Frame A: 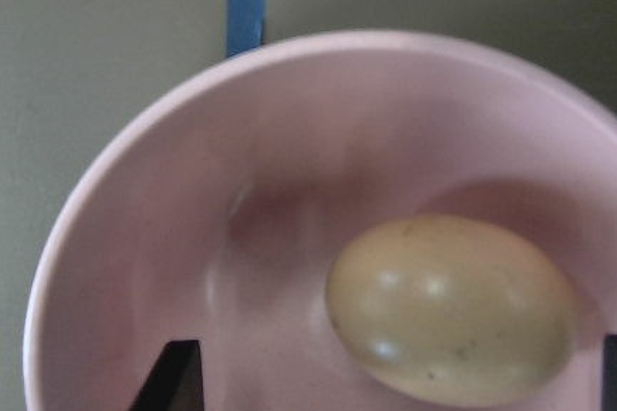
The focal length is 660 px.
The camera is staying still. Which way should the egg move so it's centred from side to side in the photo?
left
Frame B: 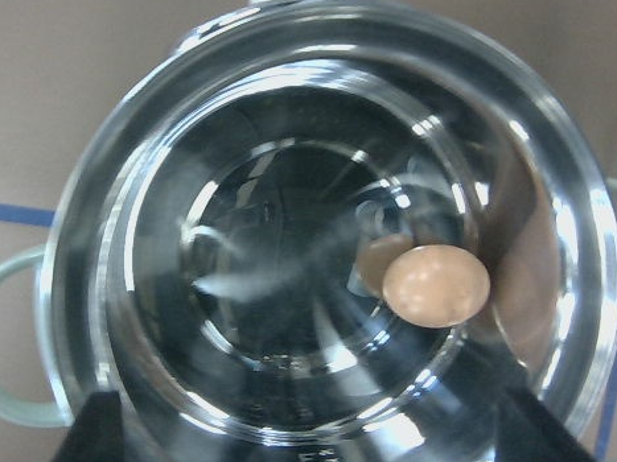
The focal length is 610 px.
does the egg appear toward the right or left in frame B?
right
